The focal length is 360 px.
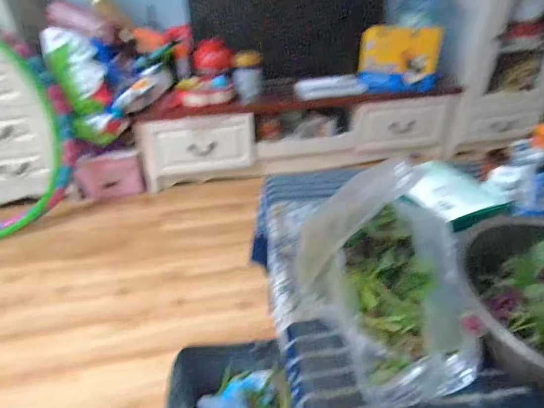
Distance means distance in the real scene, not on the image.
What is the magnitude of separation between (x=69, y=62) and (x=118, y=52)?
0.756 feet

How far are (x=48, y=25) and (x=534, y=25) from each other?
7.436 ft

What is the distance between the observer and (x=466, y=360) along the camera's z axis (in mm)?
401

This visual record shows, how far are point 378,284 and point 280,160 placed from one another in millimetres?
1410

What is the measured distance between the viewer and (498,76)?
72.45 inches

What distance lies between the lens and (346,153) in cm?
193.4

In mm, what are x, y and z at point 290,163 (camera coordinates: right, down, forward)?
(101, -220, 1913)

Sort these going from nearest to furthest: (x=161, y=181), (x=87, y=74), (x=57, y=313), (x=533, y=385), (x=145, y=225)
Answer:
1. (x=533, y=385)
2. (x=57, y=313)
3. (x=87, y=74)
4. (x=145, y=225)
5. (x=161, y=181)

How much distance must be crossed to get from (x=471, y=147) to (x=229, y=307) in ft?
5.469

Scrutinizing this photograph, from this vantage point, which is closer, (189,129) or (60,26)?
(60,26)

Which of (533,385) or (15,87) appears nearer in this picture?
(533,385)

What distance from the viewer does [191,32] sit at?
158.9cm

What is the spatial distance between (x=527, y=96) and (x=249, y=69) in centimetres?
151.4

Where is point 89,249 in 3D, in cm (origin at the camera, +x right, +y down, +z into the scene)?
(-76.5, 19.0, 149.3)

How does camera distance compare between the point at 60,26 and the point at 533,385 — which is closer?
the point at 533,385

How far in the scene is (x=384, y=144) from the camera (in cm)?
207.7

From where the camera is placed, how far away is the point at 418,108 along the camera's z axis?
1.957m

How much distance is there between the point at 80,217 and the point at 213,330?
915mm

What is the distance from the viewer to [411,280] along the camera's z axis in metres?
0.544

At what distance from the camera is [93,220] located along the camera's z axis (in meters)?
1.626

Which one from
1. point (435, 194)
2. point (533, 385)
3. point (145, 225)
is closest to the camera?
point (533, 385)

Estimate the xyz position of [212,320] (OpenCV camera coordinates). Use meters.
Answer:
(-0.199, 0.389, 1.192)

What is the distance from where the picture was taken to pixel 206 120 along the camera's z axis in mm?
1692
